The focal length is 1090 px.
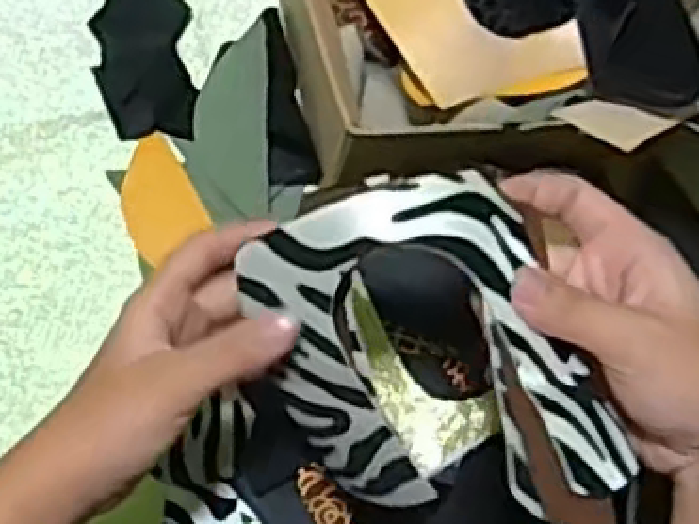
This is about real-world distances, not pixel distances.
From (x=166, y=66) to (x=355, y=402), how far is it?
26.7 cm

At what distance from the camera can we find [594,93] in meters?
0.527

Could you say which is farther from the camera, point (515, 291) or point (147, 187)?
point (147, 187)

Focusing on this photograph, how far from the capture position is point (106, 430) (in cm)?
38.6

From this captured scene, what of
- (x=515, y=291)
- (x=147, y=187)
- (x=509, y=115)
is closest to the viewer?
(x=515, y=291)

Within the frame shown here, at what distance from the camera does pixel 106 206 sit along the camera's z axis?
1.928ft

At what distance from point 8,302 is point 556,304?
31.4cm

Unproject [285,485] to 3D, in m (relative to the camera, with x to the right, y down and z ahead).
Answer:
(-0.032, 0.112, 0.542)

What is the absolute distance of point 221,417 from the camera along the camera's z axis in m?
0.518

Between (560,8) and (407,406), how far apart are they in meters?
0.199

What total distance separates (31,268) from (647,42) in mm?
327

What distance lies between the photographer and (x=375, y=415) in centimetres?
41.1

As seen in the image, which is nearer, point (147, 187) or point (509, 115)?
point (509, 115)

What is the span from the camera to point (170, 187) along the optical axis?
1.939 feet

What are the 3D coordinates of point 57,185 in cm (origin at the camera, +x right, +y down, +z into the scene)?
(-16.1, -4.2, 59.0)

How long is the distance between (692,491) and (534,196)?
0.395 ft

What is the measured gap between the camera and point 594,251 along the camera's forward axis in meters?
0.415

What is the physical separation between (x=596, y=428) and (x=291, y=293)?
11.8 cm

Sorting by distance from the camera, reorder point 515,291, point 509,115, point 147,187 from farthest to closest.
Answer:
point 147,187
point 509,115
point 515,291

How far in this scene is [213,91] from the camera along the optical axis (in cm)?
59.5

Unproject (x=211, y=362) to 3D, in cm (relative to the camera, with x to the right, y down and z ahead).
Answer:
(-5.0, 3.7, 39.2)

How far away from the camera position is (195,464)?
522 millimetres
